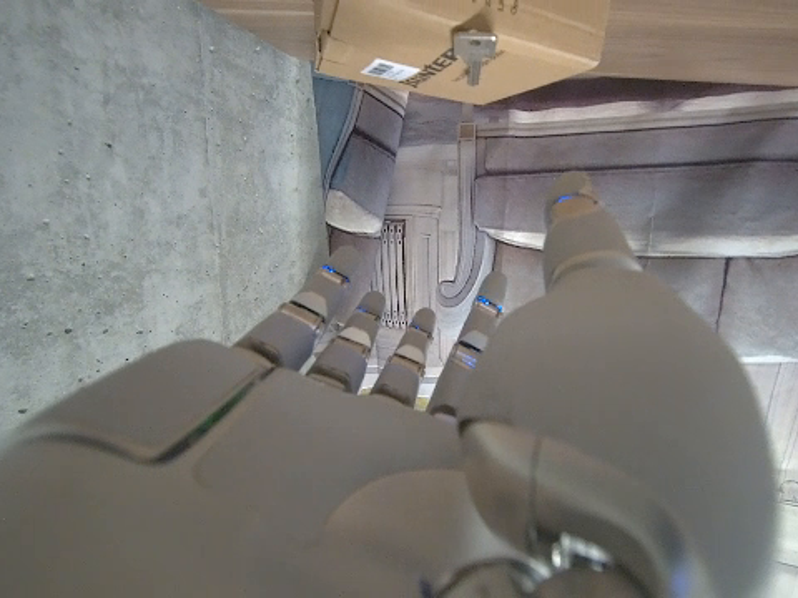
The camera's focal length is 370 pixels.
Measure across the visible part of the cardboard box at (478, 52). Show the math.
Actual span: about 17.5 cm
Endpoints: (318, 52), (600, 52)
Span in the image = 600 - 318 = 282 px
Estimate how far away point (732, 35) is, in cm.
36.3
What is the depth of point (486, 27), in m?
0.188
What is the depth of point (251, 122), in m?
0.503
